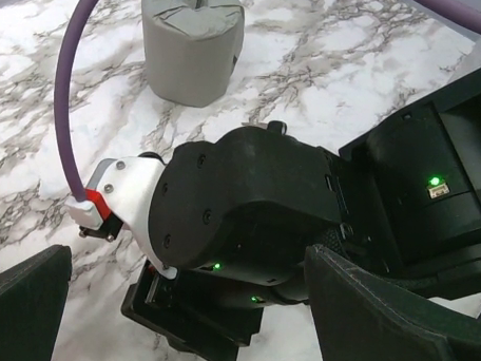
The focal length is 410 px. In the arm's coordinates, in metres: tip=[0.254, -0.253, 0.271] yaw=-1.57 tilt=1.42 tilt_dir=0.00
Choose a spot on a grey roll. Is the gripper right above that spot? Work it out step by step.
Grey roll: at (193, 12)
Spot straight below the gripper: (186, 278)
Gap right in the image ~ -0.001 m
Gap up in the image ~ 0.323 m
Image right, in the arm's axes = (cos(yaw), sin(yaw)) = (cos(-1.57), sin(-1.57)) = (0.001, -1.000)
Image up, in the arm's axes = (-sin(yaw), cos(yaw)) = (1.000, 0.001)
Move = gap right * image right + gap up * image up = -0.001 * (0.001, -1.000) + 0.323 * (1.000, 0.001) = (0.323, 0.001) m
New position = tip + move = (0.254, -0.253) + (0.323, 0.001) = (0.577, -0.252) m
Length of the move = sqrt(0.323**2 + 0.001**2) = 0.323 m
Lined up (within 0.02 m)? 0.323 >= 0.02, so no
